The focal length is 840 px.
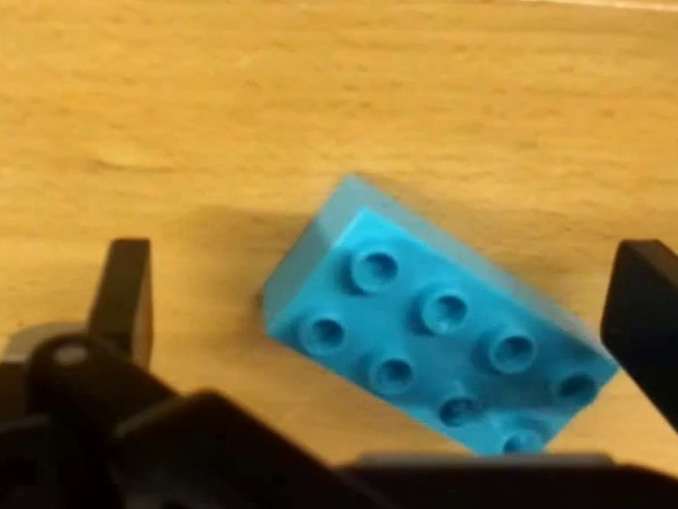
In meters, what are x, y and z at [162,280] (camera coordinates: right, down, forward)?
(-0.038, 0.006, 0.177)

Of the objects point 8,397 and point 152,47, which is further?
point 152,47

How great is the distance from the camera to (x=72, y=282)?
17.5 cm

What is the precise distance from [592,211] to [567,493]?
0.329 ft

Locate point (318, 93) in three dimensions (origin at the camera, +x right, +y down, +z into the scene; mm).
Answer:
(-4, -31, 164)

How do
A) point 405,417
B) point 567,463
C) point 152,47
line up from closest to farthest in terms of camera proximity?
point 567,463 → point 152,47 → point 405,417

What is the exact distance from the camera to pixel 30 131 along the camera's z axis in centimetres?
15.8

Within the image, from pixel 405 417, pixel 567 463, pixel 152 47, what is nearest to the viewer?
pixel 567 463

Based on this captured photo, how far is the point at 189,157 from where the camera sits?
166mm

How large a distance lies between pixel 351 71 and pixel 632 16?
0.05 metres

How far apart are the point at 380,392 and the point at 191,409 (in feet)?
0.28

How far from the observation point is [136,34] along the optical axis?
0.15 metres

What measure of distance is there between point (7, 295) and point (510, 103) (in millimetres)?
111

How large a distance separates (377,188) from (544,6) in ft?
0.15

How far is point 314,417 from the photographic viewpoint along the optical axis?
0.20 metres

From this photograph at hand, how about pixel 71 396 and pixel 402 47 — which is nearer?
pixel 71 396

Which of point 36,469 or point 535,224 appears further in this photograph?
point 535,224

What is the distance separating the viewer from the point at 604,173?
18.1 centimetres

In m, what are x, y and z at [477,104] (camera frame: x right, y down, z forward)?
(0.027, -0.030, 0.170)

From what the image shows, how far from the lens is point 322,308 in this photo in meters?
0.16

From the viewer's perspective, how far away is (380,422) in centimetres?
20.4

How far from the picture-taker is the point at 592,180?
0.18 m

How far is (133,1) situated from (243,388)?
9.0 centimetres
